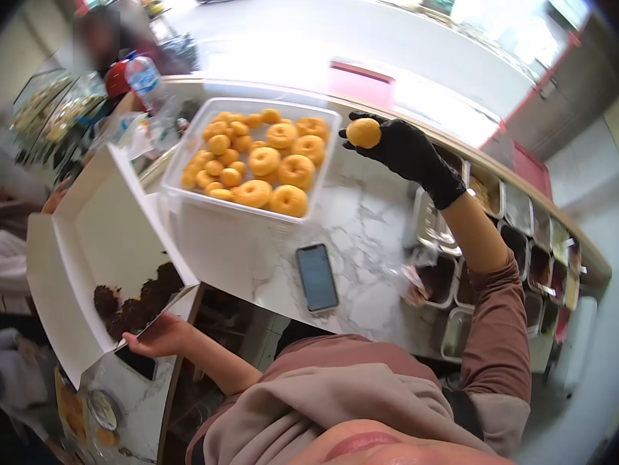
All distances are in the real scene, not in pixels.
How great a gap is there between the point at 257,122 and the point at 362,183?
0.31 meters

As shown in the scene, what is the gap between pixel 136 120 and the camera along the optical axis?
0.54 m

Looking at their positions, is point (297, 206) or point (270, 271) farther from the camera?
point (270, 271)

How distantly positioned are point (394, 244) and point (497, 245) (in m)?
0.30

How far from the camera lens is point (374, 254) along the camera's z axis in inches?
21.74

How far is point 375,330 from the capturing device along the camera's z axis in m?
0.51

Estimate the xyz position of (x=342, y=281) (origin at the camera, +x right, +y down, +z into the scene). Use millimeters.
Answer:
(76, 112, 535)

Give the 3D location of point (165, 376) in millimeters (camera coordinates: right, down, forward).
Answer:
(-378, 376, 460)

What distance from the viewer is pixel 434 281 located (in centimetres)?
53.2

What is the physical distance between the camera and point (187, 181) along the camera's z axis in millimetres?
504

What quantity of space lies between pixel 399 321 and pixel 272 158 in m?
0.47

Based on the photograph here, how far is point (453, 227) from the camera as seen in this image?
12.10 inches

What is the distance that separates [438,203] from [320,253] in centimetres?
30.0

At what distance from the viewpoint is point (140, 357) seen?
43.9 cm

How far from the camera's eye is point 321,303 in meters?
0.51

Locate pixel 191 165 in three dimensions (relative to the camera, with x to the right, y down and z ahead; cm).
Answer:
(-28.6, -16.5, 51.5)

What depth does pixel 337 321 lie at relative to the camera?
51.1cm

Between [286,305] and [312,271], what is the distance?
3.82 inches

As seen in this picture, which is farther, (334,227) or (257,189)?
(334,227)

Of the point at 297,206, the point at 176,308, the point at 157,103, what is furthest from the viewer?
the point at 157,103

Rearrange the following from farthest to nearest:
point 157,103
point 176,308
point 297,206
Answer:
point 157,103
point 176,308
point 297,206

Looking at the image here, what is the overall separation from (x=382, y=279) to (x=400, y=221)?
0.508ft
